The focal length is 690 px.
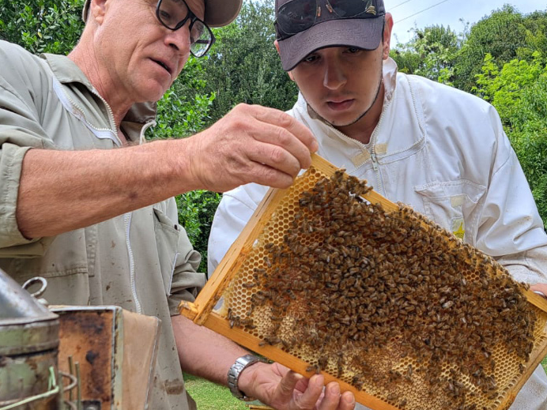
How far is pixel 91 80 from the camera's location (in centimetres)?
269

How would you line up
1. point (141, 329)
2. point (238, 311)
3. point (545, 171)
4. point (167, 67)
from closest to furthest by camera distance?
1. point (141, 329)
2. point (238, 311)
3. point (167, 67)
4. point (545, 171)

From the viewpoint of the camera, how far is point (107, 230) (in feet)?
8.05

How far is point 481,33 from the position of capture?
1752 inches

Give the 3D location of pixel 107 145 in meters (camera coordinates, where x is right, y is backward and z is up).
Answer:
(-0.62, -2.56, 0.22)

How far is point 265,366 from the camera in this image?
2.71m

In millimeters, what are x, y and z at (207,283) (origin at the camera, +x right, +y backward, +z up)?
(-206, -2133, -244)

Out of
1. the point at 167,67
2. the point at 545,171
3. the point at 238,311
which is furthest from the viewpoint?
the point at 545,171

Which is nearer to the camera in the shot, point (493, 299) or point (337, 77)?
point (493, 299)

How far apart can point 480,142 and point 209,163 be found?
6.29 ft

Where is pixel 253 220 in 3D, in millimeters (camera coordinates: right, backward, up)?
(-64, -2179, -48)

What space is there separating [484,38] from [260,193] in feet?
142

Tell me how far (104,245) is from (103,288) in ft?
0.51

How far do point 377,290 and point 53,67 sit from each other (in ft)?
4.71

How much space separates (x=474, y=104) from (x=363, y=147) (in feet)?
2.00

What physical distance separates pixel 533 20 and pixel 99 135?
45.6 m

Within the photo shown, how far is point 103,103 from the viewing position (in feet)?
8.75

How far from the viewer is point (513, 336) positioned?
2.51 metres

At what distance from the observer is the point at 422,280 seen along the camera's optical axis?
2.42m

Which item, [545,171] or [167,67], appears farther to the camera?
[545,171]

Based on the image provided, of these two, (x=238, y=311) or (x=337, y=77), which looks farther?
(x=337, y=77)

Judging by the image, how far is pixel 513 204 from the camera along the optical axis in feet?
11.0

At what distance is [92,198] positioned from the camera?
6.15 ft
